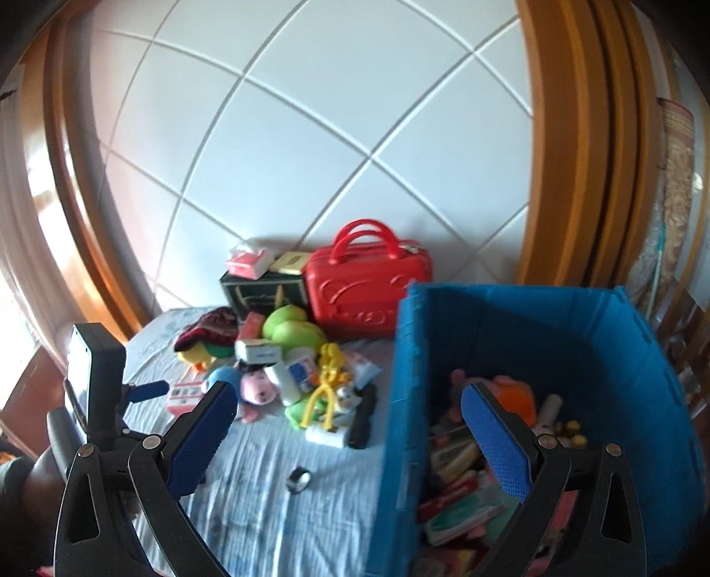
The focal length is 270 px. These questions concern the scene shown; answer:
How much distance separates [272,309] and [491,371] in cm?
59.9

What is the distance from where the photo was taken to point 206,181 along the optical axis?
0.69 meters

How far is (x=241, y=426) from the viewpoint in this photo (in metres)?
0.56

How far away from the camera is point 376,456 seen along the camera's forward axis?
47.8 centimetres

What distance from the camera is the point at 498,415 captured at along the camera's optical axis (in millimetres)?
80

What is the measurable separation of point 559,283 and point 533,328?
0.42 m

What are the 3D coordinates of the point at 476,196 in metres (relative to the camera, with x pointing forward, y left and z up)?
(0.671, -0.357, 0.300)

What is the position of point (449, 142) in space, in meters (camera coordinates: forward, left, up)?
(0.590, -0.261, 0.419)

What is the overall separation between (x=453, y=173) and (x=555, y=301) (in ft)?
1.48

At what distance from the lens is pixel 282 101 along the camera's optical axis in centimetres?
55.2

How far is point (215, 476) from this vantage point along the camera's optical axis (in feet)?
1.49

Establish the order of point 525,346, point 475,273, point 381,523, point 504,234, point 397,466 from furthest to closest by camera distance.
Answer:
point 475,273 → point 504,234 → point 525,346 → point 397,466 → point 381,523

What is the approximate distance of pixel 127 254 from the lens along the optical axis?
862 mm

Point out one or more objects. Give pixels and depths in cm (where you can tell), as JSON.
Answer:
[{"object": "cardboard roll", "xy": [548, 409], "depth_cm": 43.4}, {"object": "container", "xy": [555, 337], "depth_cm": 38.9}, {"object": "small dark ring", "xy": [298, 480]}]

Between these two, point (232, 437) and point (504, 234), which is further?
point (504, 234)

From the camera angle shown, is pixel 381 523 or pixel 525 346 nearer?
pixel 381 523

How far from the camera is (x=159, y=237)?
814 millimetres

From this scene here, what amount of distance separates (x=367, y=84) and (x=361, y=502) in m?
0.91
